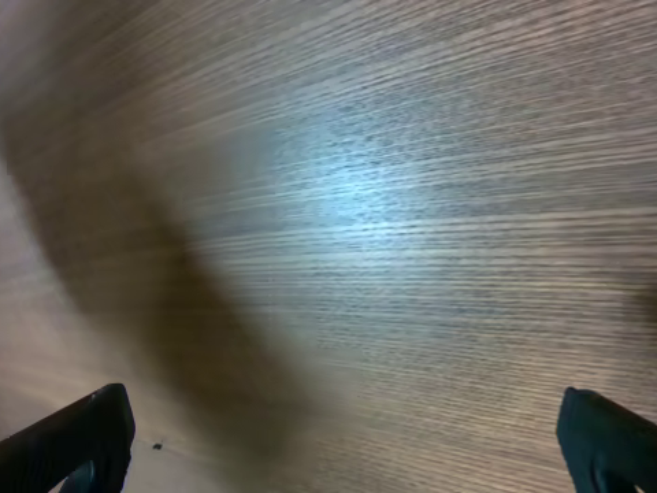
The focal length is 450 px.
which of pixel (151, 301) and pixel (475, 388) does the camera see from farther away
Pixel (151, 301)
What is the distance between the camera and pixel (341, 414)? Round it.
Roughly 23 cm
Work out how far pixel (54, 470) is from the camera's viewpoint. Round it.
Roughly 7 cm
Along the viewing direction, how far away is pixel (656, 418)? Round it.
Roughly 14 cm
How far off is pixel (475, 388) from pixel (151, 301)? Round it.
Roughly 23 cm
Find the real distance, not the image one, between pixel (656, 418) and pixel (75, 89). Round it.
Roughly 38 cm
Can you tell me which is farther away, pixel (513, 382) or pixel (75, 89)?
Pixel (75, 89)
